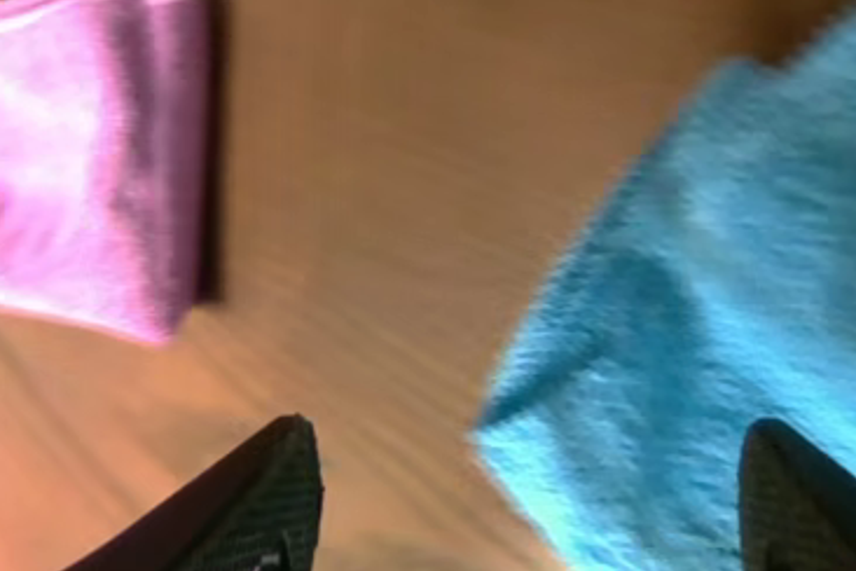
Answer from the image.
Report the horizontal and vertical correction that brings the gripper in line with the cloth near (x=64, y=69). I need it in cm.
Left: 15.8 cm and up: 0.4 cm
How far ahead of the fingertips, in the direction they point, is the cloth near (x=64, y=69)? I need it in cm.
18.1 cm
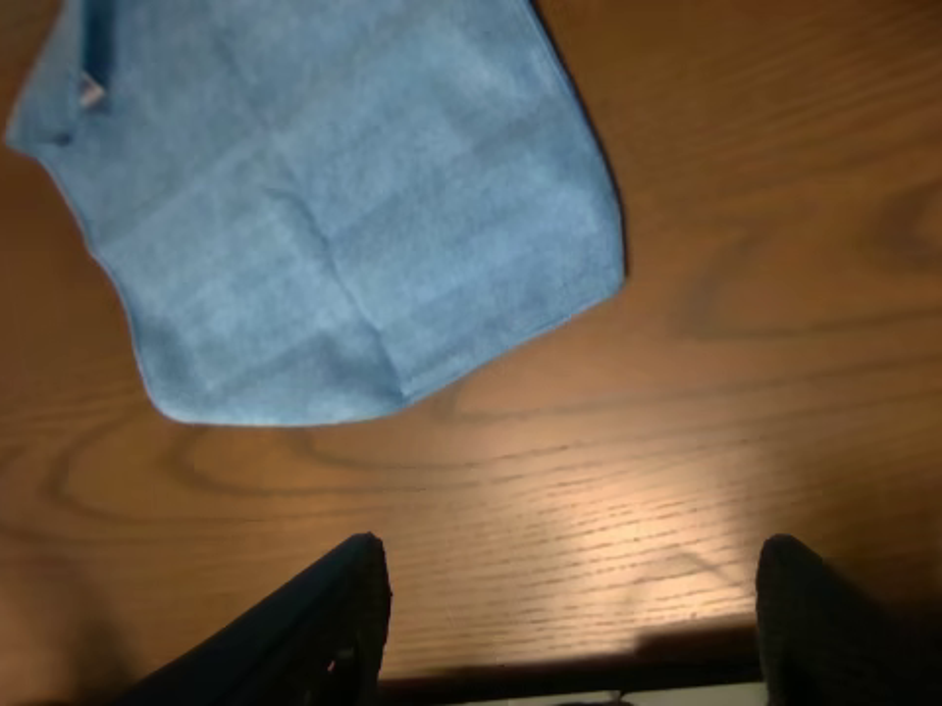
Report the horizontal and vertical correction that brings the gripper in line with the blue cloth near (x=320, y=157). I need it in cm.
Left: 13.0 cm and up: 2.5 cm
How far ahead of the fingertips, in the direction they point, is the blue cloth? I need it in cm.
27.1 cm
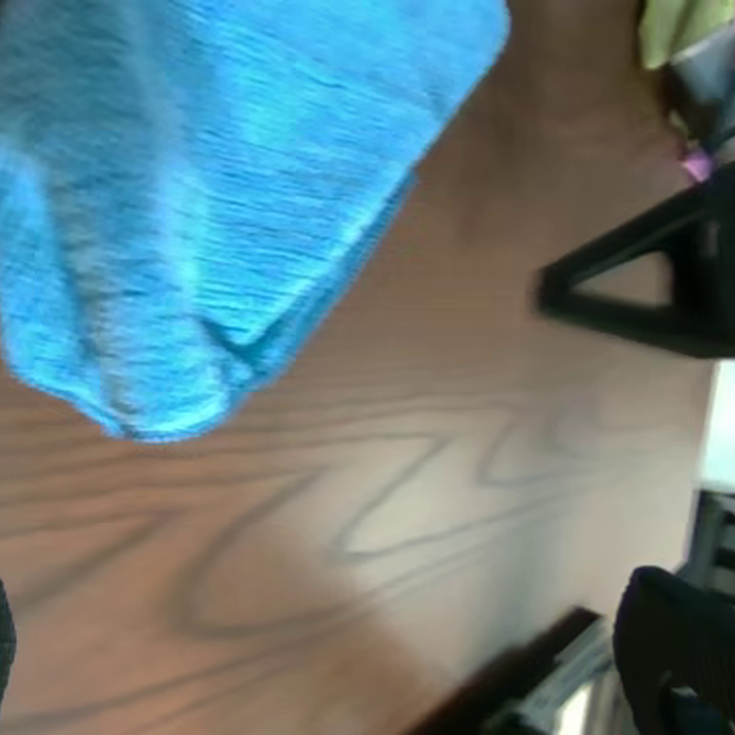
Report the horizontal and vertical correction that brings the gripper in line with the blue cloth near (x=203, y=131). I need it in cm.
Left: 3.4 cm and up: 4.5 cm
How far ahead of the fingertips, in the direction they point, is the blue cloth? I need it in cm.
17.2 cm
